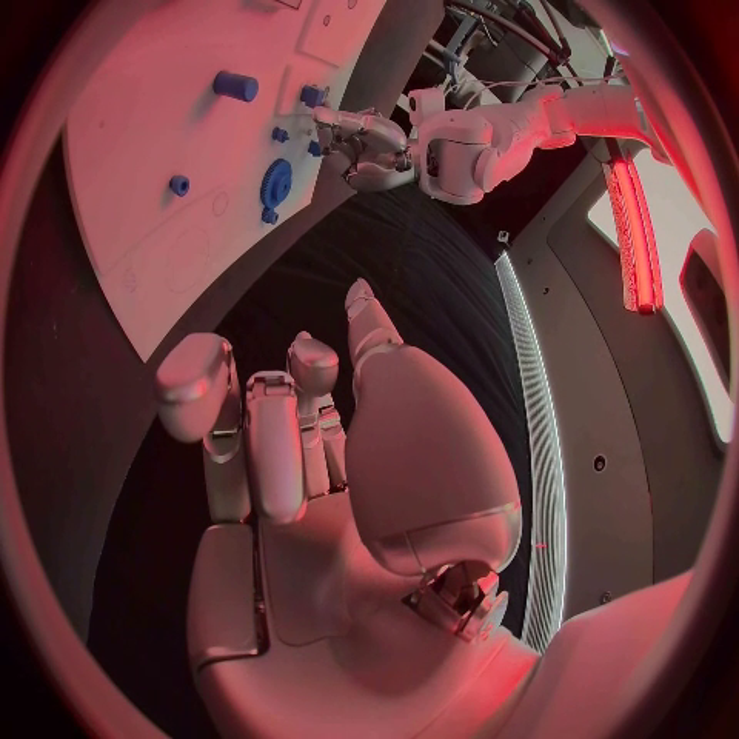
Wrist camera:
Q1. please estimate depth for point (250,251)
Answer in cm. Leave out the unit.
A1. 28.7

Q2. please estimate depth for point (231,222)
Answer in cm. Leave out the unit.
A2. 20.4

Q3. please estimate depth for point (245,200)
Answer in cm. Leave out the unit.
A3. 20.6

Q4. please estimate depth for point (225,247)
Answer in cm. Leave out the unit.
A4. 21.7

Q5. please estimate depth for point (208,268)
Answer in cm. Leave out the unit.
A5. 20.5

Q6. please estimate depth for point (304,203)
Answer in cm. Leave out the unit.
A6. 36.3

